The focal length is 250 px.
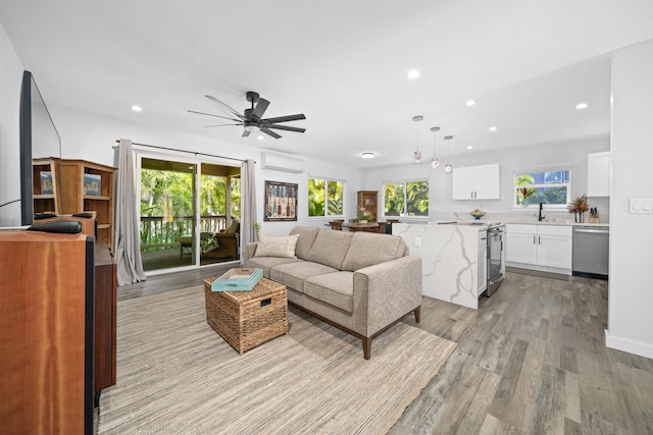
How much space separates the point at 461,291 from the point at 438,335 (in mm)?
916

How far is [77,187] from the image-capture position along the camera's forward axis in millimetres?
3018

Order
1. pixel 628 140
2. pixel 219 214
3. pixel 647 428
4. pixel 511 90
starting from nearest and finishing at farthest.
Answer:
1. pixel 647 428
2. pixel 628 140
3. pixel 511 90
4. pixel 219 214

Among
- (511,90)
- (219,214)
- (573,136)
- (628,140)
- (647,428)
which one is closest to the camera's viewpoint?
(647,428)

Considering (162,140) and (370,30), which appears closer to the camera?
(370,30)

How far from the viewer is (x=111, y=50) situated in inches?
84.5

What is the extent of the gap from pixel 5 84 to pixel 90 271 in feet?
7.35

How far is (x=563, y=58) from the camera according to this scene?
7.21ft

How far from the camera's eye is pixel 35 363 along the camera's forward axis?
0.77m

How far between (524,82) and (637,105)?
0.91 metres

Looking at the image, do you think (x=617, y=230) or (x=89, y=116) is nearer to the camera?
(x=617, y=230)

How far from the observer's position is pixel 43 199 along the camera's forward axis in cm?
159

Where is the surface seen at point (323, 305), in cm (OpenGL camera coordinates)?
(-2, -78, -220)

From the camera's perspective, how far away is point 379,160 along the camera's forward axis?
21.9 feet

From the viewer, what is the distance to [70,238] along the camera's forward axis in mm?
829

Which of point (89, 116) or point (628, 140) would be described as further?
point (89, 116)

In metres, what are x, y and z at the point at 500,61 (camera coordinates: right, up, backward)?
(1.57, 1.41, -2.24)

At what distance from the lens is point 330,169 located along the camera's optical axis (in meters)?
7.05

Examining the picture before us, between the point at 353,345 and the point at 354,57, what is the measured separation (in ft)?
8.18

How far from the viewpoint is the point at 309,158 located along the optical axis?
6504 mm

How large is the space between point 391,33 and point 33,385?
264 cm

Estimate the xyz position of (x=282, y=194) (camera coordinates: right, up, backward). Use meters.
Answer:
(-1.05, 0.55, -5.86)

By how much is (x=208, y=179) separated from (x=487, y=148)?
22.2ft
